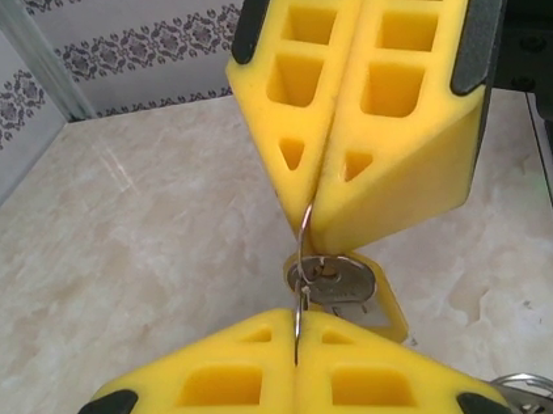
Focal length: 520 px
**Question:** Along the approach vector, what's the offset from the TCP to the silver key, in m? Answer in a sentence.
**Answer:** The silver key lies ahead of the gripper tips, along the gripper axis, by 0.016m.

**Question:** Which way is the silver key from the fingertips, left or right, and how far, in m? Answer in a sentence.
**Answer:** The arm's lateral step to align the jaws with the silver key is 0.009m to the right.

